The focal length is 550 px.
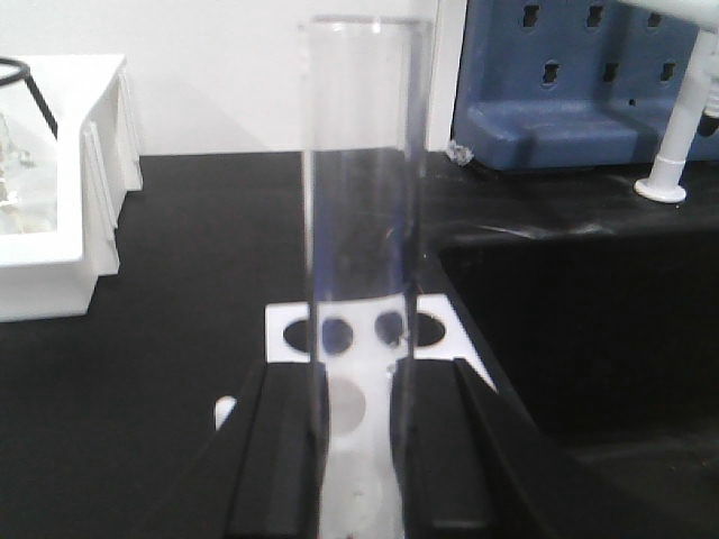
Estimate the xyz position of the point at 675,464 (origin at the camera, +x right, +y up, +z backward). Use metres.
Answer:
(0.333, -0.220, -0.593)

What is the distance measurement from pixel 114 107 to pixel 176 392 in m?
0.246

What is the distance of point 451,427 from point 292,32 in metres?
0.523

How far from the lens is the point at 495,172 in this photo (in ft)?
1.853

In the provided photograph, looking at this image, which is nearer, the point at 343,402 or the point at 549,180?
the point at 343,402

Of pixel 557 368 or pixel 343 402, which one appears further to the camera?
pixel 557 368

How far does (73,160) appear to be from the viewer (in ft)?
1.037

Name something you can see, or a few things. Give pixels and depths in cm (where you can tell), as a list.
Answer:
- small white plastic rack [455,338]: 19.1 cm
- slender clear glass test tube [362,168]

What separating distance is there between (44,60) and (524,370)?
0.503 m

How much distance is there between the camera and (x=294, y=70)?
0.566 meters

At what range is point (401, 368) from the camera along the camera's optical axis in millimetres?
100

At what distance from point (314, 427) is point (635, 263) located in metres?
0.460

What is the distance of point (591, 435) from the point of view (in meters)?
0.598

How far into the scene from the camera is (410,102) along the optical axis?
85 millimetres

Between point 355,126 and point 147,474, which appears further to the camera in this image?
point 147,474

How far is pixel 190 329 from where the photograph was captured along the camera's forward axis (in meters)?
0.341

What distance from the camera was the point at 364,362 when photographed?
0.098 metres

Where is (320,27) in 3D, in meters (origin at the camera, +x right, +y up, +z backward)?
(-0.006, 0.033, -0.080)
